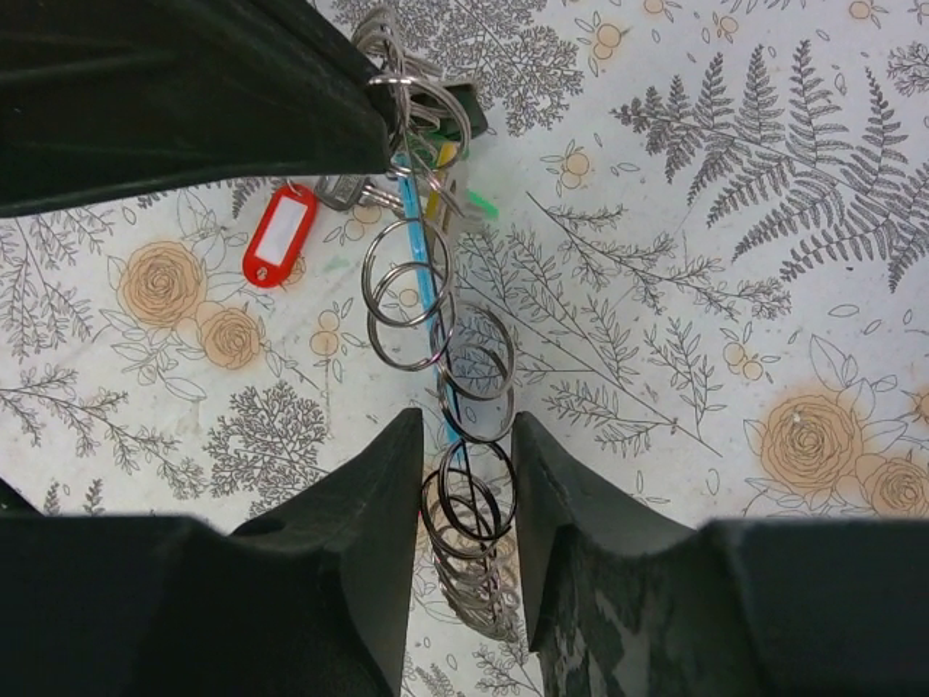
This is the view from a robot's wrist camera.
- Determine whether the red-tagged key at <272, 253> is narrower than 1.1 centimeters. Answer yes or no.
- no
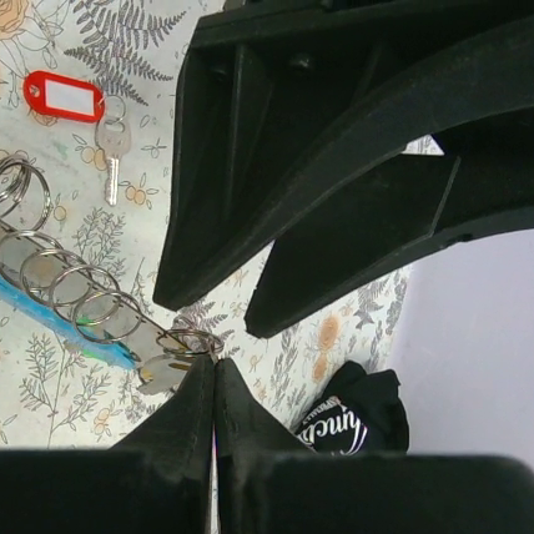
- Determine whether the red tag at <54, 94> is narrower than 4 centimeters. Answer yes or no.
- yes
